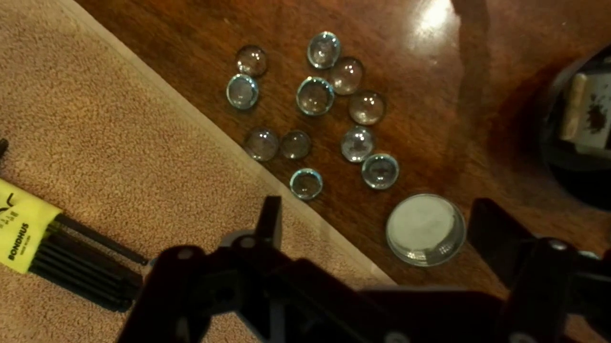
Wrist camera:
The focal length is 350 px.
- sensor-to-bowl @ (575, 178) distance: 16.2 cm
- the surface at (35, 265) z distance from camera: 22.1 cm
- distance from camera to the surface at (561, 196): 19.9 cm
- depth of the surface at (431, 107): 19.5 cm
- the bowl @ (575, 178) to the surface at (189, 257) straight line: 17.0 cm
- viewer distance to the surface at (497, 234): 13.6 cm
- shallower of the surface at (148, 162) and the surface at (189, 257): the surface at (189, 257)
